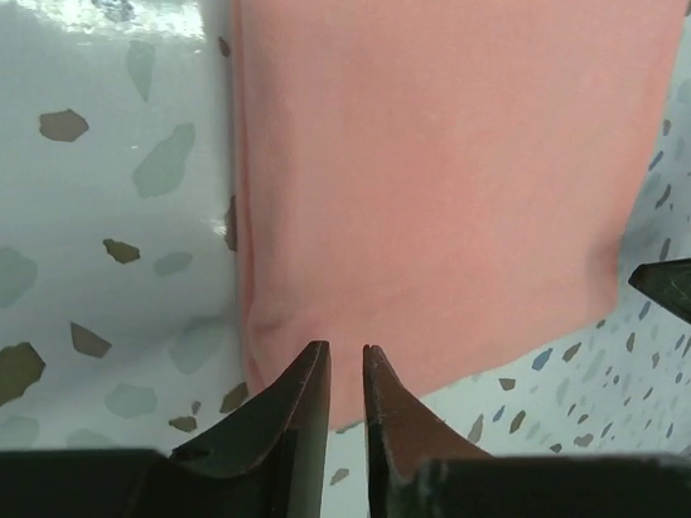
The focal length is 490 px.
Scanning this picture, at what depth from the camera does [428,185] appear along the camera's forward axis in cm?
18.6

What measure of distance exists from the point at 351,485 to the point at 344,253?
120mm

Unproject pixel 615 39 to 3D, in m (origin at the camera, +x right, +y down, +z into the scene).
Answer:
(0.126, -0.102, 0.222)

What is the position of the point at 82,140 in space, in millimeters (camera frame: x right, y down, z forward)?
(-67, -30, 128)

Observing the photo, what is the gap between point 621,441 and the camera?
1.327 ft

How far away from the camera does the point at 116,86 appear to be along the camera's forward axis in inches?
5.08

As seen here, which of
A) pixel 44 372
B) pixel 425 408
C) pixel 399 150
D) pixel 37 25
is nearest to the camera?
pixel 425 408

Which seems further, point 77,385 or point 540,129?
point 540,129

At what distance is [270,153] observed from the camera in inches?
5.94

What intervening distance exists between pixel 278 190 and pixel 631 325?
0.998 ft

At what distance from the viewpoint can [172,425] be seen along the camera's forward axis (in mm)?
167

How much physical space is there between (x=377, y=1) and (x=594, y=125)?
0.451 ft

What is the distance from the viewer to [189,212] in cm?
14.9

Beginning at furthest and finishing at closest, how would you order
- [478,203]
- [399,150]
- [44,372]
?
[478,203], [399,150], [44,372]

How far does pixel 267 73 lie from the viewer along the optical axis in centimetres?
14.5

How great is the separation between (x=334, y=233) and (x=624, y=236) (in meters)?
0.22

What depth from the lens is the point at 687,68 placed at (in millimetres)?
277

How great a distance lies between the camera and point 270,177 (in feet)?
0.50

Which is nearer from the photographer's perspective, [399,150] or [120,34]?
[120,34]

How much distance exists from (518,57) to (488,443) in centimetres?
21.1

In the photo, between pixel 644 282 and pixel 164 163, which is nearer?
pixel 164 163

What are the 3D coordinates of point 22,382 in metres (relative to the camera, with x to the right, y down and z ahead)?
(-0.089, 0.034, 0.138)

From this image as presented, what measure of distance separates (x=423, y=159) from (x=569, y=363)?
20.2cm
